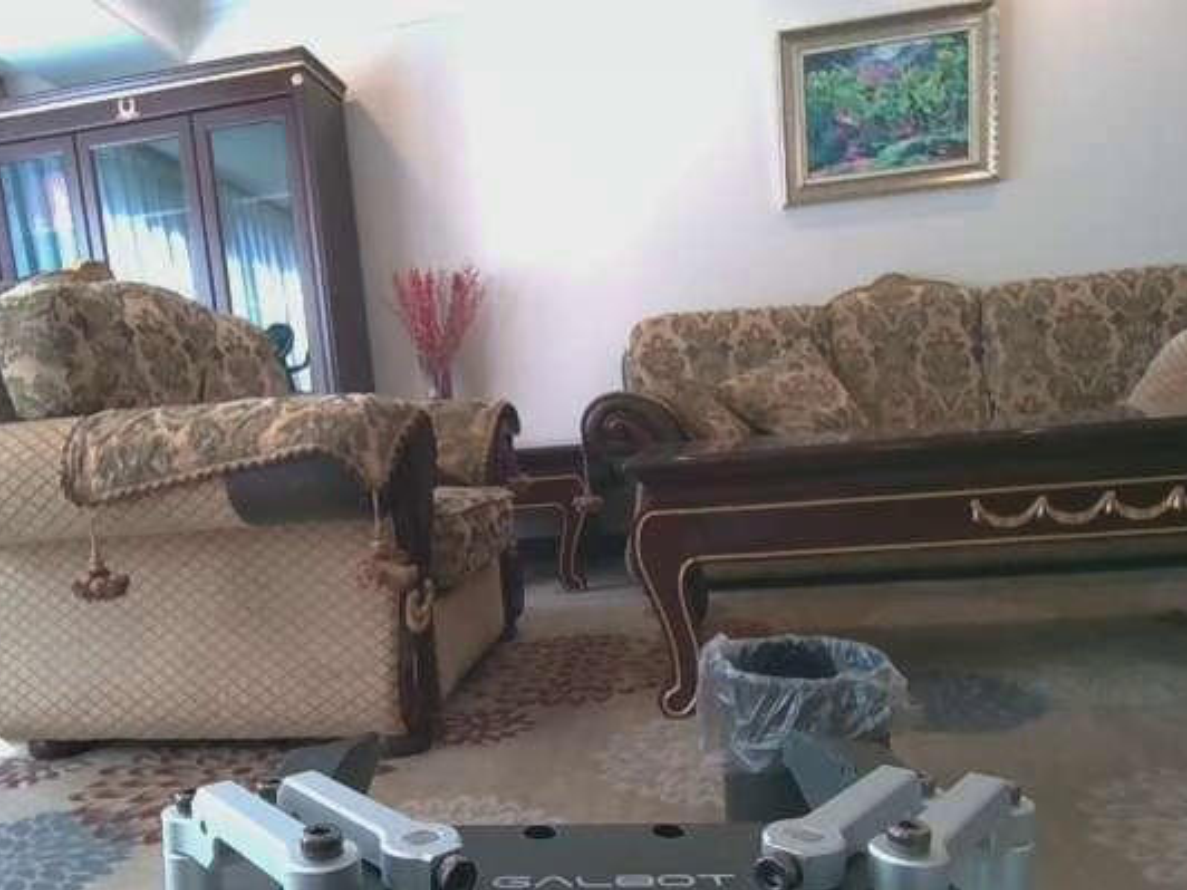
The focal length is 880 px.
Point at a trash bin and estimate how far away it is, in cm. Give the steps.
Pixel: (770, 690)
Edges: (701, 728), (891, 728)
Size in pixels = 891 − 701 = 190 px
Physical size ≈ 23.5 cm
Depth = focal length × physical size ÷ size in pixels = 880 × 23.5 ÷ 190 = 108.8 cm
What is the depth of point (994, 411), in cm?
309.2
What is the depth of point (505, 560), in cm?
242.0
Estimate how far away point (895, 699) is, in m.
1.035
